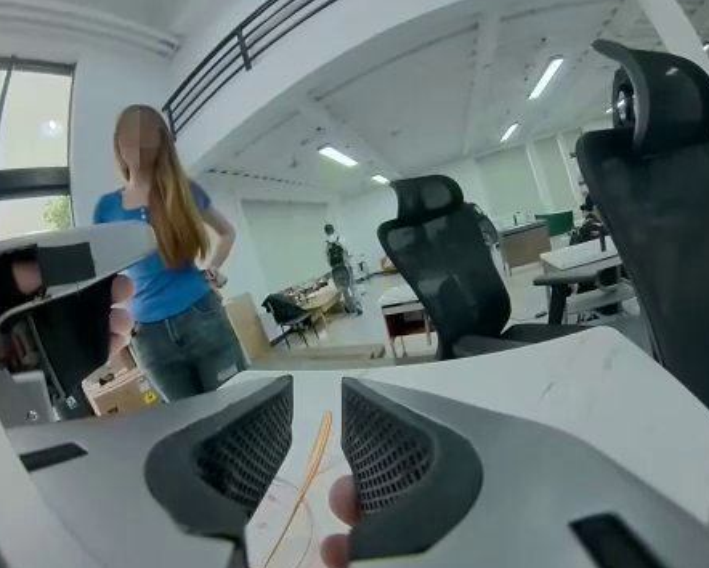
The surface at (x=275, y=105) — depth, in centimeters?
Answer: 166.6 centimeters.
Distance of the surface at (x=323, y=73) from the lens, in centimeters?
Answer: 145.4 centimeters.
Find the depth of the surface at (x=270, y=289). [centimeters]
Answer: 380.5 centimeters.
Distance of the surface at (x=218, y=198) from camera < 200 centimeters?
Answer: No.
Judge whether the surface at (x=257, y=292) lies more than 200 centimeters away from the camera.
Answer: Yes.
